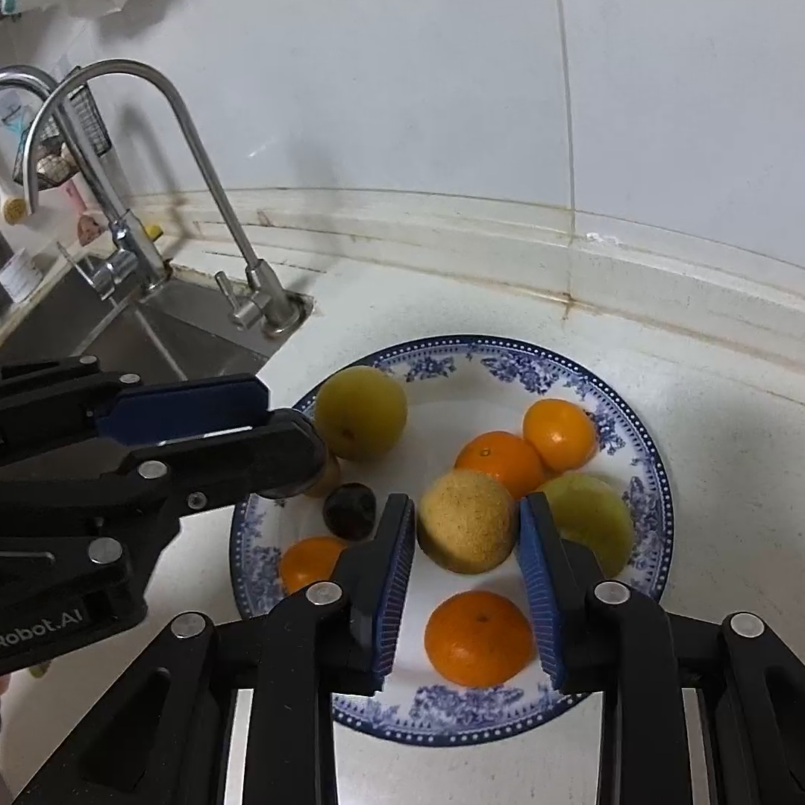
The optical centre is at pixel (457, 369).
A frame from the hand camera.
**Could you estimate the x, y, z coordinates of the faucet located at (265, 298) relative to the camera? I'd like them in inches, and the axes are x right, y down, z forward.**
(-6.2, -2.6, 13.3)

